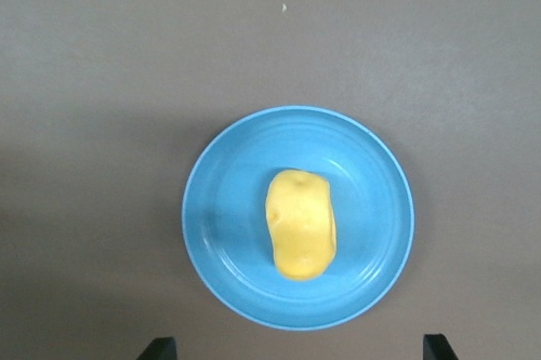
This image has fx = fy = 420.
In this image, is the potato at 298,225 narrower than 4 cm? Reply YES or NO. NO
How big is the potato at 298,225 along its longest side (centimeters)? 9 cm
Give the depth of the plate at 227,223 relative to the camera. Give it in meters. 0.37 m
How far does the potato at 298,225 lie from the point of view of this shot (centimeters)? 32 cm
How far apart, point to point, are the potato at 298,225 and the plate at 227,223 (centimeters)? 8 cm
